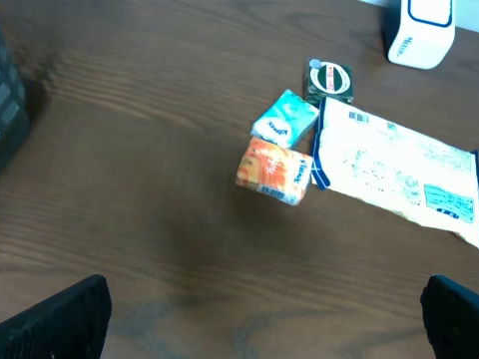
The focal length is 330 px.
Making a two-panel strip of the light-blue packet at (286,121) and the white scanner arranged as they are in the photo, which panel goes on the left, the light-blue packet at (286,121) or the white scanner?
The light-blue packet
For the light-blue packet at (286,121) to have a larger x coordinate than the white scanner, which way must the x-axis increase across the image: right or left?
Left
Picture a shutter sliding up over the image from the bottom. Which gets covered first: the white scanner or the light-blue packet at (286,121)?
The light-blue packet
